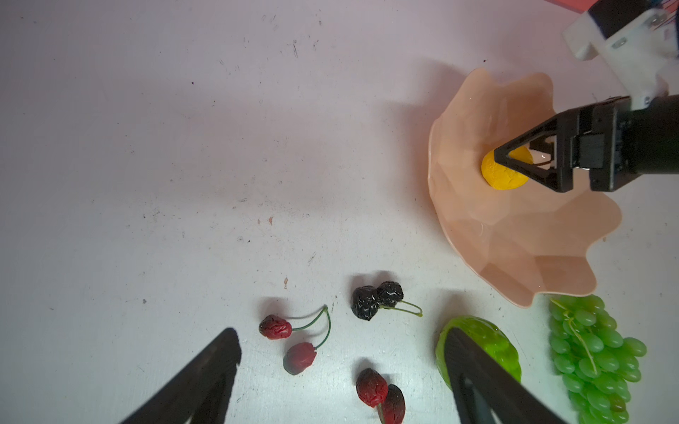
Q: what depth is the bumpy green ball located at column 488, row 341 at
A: about 22.7 cm
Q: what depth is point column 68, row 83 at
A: about 23.3 cm
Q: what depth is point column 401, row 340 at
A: about 26.9 cm
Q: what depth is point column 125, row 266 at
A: about 22.2 cm
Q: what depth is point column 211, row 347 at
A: about 8.1 cm
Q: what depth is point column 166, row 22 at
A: about 26.2 cm
